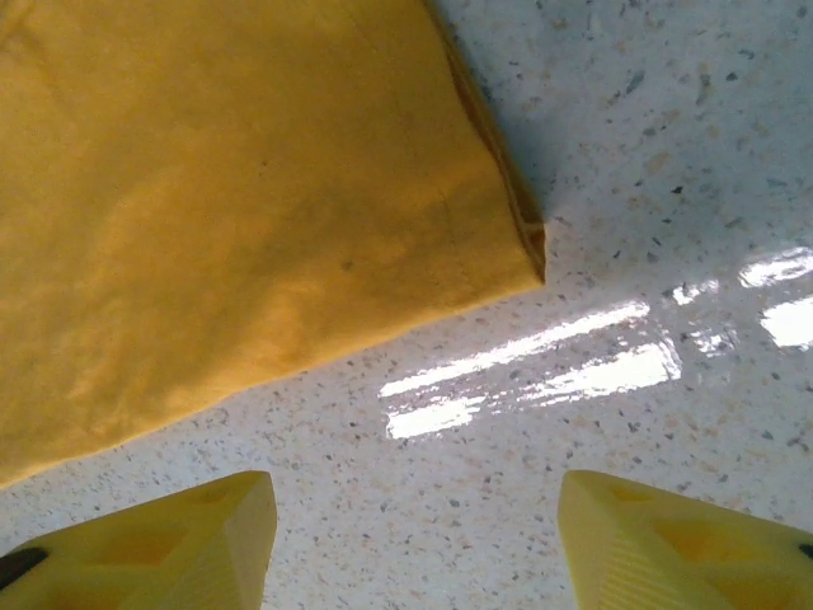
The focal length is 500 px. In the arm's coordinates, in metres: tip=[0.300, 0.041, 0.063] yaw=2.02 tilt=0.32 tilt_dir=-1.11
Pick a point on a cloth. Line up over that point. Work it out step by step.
Cloth: pixel (252, 189)
Going straight down, the gripper lands at: (476, 352)
Gap right in the picture ≈ -0.062 m
Gap up in the picture ≈ 0.042 m
Picture right, in the arm's axes = (cos(yaw), sin(yaw)) = (cos(2.02), sin(2.02)) = (-0.434, 0.901)
Picture up, in the arm's axes = (-sin(yaw), cos(yaw)) = (-0.901, -0.434)
Move = gap right × picture right + gap up × picture up = -0.062 × (-0.434, 0.901) + 0.042 × (-0.901, -0.434) = (-0.011, -0.074) m
Goal = tip + move = (0.300, 0.041) + (-0.011, -0.074) = (0.289, -0.033) m
Length of the move = √((-0.011)² + (-0.074)²) = 0.075 m
Lined up to begin with (within 0.02 m)? 0.075 ≥ 0.02, so no
